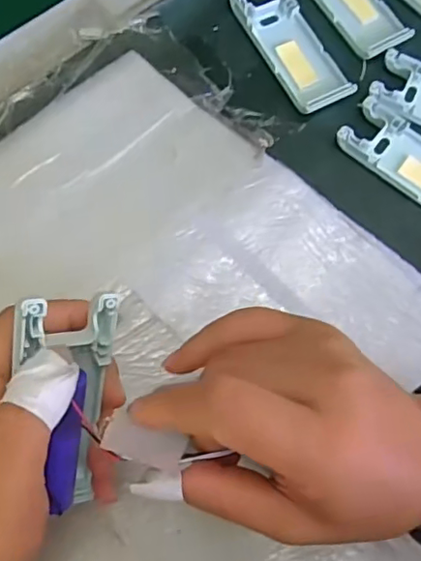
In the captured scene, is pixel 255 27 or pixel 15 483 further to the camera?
pixel 255 27

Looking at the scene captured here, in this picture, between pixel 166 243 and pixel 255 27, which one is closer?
pixel 166 243

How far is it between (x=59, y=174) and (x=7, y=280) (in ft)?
0.233

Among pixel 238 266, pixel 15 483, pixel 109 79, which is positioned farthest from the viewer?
pixel 109 79

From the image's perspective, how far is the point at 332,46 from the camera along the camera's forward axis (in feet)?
1.305

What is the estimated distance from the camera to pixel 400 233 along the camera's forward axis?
14.86 inches

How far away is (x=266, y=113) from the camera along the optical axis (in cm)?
38.1

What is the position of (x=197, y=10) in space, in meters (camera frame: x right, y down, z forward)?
(-0.009, -0.185, 0.396)

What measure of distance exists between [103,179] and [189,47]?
0.388ft

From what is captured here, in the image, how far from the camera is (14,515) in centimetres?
18.8

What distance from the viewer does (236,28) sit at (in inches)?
15.65

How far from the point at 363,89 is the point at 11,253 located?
24.7cm

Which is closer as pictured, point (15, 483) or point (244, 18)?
point (15, 483)

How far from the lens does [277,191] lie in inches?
13.58

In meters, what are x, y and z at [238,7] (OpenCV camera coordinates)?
(0.019, -0.186, 0.395)

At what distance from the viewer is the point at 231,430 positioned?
18.1 centimetres

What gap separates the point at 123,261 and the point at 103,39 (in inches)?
6.03

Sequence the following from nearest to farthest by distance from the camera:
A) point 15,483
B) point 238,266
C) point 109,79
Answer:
point 15,483, point 238,266, point 109,79

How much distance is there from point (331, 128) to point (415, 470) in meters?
0.235

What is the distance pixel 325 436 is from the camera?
0.599ft

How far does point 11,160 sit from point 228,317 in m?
0.186

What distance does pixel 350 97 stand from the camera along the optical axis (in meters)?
0.381

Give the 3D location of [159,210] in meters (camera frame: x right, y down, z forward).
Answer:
(-0.031, -0.042, 0.340)
